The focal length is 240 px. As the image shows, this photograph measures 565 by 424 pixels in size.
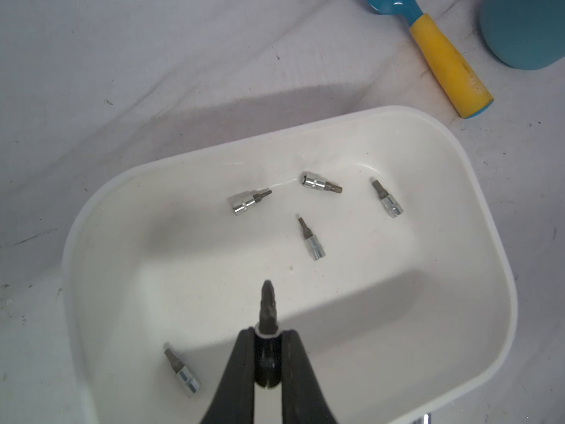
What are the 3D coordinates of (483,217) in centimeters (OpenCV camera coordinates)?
(12.9, 0.3, 16.0)

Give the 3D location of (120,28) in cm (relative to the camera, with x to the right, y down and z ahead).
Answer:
(-14.1, -15.0, 19.9)

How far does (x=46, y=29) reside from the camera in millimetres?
188

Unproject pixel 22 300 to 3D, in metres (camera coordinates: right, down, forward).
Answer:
(-0.186, 0.059, 0.162)

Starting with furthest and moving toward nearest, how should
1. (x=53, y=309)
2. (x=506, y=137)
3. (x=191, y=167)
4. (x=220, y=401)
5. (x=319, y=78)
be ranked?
(x=506, y=137)
(x=319, y=78)
(x=53, y=309)
(x=191, y=167)
(x=220, y=401)

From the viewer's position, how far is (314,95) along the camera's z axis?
22.2cm

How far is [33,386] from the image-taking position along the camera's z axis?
15.7 centimetres

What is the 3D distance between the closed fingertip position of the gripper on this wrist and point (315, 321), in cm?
10.8

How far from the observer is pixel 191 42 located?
0.21m

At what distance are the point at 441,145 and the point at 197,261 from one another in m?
0.19

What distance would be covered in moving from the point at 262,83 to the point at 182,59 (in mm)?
73

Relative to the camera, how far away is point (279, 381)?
3.45 inches

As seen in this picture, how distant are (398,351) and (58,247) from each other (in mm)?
262

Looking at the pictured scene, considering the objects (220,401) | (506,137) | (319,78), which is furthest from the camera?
(506,137)

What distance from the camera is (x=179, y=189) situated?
157 mm

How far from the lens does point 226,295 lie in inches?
7.22

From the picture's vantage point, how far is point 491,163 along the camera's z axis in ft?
0.82

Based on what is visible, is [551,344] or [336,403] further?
[551,344]

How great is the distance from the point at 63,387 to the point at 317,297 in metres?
0.19

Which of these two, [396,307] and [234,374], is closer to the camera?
[234,374]

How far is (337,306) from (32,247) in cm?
23.6

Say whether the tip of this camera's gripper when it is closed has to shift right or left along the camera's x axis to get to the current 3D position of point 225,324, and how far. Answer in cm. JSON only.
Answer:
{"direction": "left", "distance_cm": 3.9}

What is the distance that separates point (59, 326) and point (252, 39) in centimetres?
26.9

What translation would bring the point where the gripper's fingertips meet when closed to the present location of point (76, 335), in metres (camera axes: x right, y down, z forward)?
(-0.094, 0.006, 0.014)

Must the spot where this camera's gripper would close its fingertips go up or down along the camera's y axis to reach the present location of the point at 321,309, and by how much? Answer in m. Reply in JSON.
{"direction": "down", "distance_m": 0.025}

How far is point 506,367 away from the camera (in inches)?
8.75

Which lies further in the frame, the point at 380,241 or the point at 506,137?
the point at 506,137
